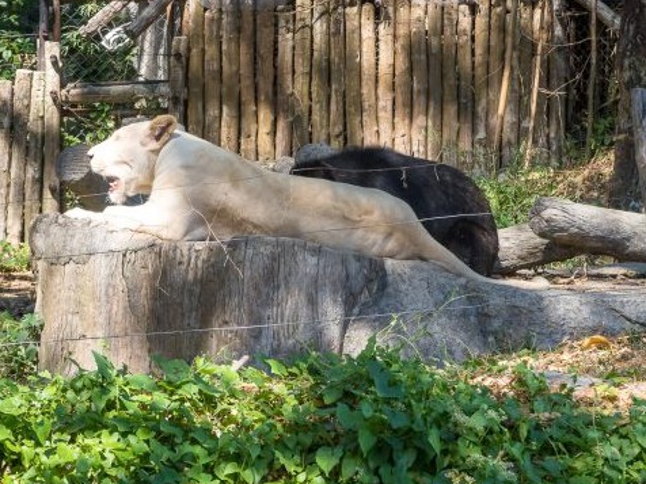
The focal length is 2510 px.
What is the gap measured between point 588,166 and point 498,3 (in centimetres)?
185

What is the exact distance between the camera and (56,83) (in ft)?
73.2

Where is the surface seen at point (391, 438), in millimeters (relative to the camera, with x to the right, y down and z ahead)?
(273, 784, 10008)

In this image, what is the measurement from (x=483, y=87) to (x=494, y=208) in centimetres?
429

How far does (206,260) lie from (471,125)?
41.9 feet

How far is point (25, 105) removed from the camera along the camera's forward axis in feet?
72.9

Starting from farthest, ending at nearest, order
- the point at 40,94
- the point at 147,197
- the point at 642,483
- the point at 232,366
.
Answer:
the point at 40,94
the point at 147,197
the point at 232,366
the point at 642,483

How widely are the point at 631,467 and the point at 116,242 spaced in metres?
3.54

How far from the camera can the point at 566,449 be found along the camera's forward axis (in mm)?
10139

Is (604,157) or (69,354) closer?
(69,354)

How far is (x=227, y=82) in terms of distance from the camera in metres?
24.0

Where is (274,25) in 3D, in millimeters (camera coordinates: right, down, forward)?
(-468, -2110, 24347)

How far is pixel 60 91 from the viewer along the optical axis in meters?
22.3

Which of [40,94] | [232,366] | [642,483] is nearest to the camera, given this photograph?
[642,483]

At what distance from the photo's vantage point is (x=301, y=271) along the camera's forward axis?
12.4m

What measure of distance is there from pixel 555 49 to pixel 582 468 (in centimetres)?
1562

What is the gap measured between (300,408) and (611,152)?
51.9 feet

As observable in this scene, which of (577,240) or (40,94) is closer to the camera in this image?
(577,240)

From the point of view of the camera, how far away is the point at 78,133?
80.7 ft

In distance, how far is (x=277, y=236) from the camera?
43.0 feet

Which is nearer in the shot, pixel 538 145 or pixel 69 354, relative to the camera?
pixel 69 354

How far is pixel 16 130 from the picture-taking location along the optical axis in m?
22.2

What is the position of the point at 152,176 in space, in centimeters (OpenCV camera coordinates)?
(-95, -36, 1397)
